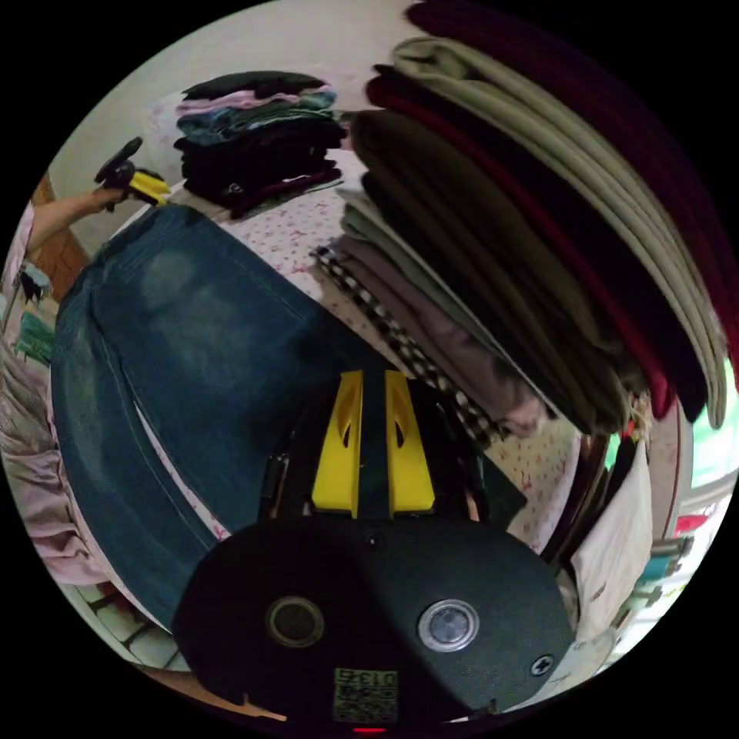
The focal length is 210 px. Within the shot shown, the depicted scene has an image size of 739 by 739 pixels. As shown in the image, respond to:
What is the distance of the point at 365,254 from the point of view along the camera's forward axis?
0.19m

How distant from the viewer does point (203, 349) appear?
8.00 inches

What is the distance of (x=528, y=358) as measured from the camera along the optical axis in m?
0.13

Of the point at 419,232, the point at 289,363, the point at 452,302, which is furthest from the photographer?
the point at 289,363

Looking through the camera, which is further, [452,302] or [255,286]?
[255,286]

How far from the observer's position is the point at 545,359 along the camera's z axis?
0.381ft

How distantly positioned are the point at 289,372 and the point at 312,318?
7.0 cm

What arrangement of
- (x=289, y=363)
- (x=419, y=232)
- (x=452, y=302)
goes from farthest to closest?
(x=289, y=363), (x=452, y=302), (x=419, y=232)

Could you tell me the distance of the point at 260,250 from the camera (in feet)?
0.86

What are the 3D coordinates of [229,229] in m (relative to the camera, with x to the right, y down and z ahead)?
(-0.238, -0.248, 0.270)

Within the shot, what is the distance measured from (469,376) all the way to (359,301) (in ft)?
0.48

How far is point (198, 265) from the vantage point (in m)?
0.24

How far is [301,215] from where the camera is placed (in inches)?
11.91

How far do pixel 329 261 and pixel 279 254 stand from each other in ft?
0.31

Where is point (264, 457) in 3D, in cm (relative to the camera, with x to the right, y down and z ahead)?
(-9.9, 7.8, 18.0)

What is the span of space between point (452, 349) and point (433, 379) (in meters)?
0.05

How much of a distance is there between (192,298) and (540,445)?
0.52m

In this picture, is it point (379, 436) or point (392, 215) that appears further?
point (379, 436)

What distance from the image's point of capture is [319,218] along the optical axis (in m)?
0.30

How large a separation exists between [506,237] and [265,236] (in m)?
0.33

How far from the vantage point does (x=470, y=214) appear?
0.09 meters

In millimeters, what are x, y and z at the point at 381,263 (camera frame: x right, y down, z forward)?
(12, -105, 188)

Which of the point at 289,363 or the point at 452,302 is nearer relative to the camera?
the point at 452,302
